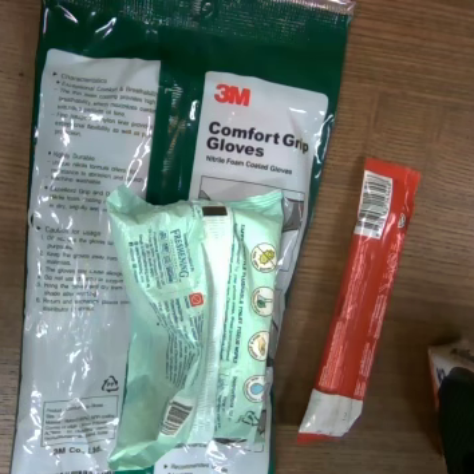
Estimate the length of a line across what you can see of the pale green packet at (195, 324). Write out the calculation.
Physical size ≈ 10.8 cm
Edges: (195, 201), (196, 442)
Size in the image = √((196 − 195)² + (442 − 201)²) = 241 px
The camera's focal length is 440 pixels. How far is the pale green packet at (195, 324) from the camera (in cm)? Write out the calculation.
Distance = focal length × physical size / size in the image = 440 × 10.8 / 241 = 19.7 cm
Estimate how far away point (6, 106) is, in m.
0.20
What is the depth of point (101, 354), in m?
0.20
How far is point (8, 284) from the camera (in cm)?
21.1
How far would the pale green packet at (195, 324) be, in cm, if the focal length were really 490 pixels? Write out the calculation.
Distance = focal length × physical size / size in the image = 490 × 10.8 / 241 = 22.0 cm
